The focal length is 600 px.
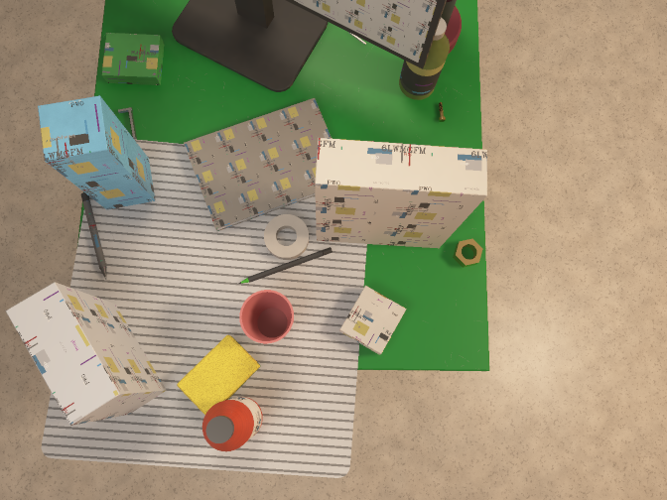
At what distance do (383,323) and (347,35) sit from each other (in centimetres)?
49.2

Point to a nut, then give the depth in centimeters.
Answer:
[474, 249], 92.4 centimeters

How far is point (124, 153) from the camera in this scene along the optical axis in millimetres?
808

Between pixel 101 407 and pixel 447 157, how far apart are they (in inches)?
18.83

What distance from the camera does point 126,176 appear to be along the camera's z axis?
821 mm

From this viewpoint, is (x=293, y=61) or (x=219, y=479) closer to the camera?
(x=293, y=61)

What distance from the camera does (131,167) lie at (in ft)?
2.73

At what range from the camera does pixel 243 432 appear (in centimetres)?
72.6

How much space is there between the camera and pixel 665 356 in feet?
6.02

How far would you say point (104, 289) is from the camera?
91.0 centimetres

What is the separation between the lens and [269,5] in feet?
3.15

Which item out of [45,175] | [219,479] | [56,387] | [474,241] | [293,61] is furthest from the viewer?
[45,175]

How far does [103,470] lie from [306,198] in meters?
1.23

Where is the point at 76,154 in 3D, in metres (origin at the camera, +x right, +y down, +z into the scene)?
(-0.305, -0.114, 0.728)

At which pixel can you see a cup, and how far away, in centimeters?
[266,316], 90.2 centimeters

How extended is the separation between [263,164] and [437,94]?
0.31 m

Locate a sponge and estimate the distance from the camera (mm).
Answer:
[218,374], 857 mm

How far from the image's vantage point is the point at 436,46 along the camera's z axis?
853 mm

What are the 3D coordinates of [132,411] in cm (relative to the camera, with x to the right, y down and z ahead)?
(-28.4, 22.9, 86.3)
